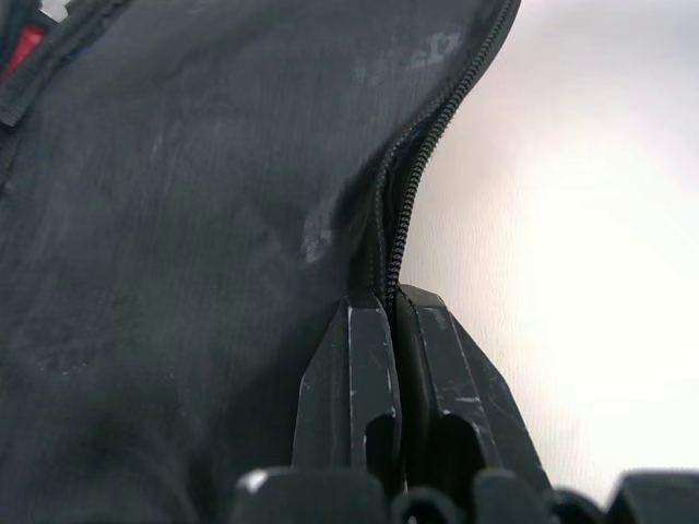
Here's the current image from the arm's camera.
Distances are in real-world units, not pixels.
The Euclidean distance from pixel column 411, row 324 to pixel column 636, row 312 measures 8.0 cm.
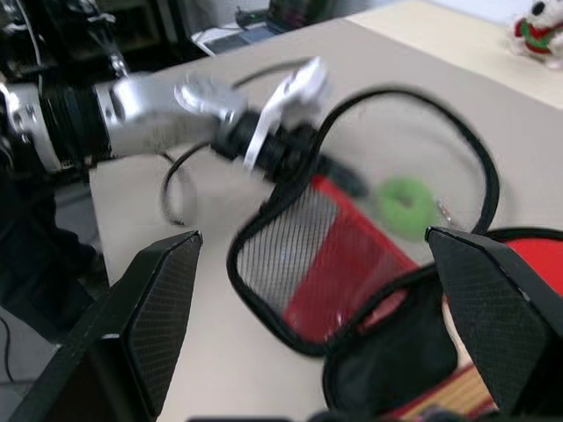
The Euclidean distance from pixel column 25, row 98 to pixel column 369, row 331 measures 31.5 cm.
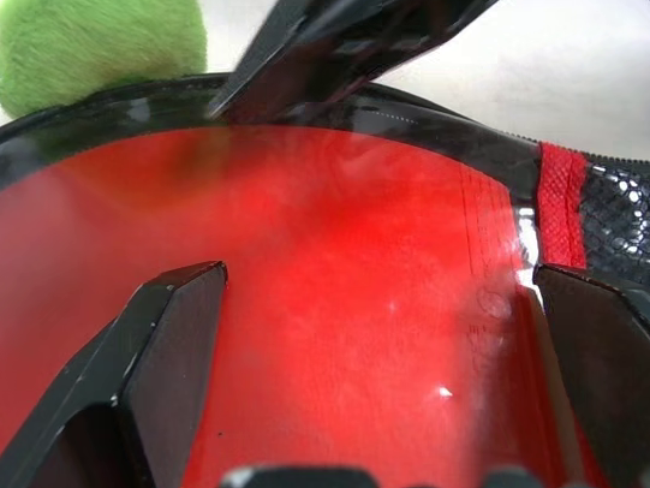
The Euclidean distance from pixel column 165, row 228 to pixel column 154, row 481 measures 6.2 cm.
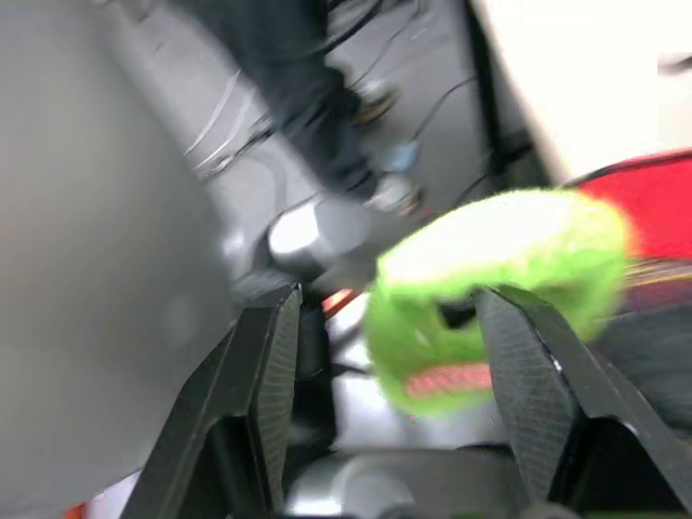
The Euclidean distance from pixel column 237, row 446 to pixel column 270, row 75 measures 89.4 cm.
